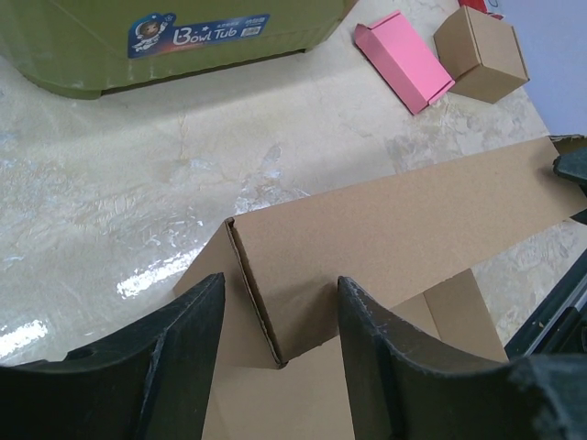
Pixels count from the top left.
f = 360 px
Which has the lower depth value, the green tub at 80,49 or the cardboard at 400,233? the cardboard
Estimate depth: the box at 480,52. ~48.9 centimeters
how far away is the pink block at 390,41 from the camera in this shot ~46.4 centimeters
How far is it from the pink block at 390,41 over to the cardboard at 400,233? ~38.5 centimeters
